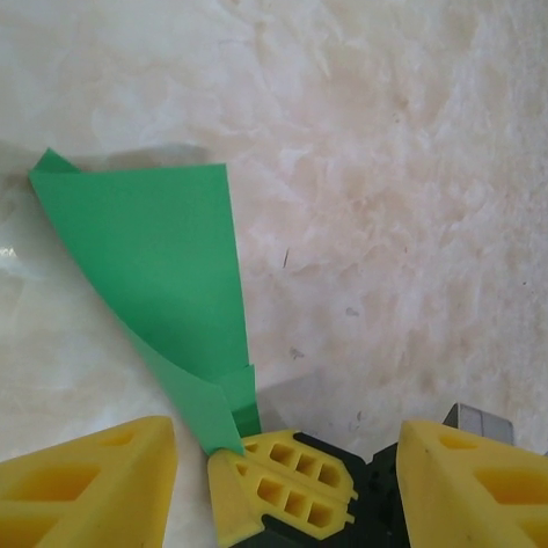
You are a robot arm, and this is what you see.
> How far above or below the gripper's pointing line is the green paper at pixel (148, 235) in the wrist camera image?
up: 0.005 m
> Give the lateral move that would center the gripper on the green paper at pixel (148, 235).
left: 0.056 m
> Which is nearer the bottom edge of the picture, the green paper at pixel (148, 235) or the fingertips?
the fingertips
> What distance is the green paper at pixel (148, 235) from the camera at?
0.184 m
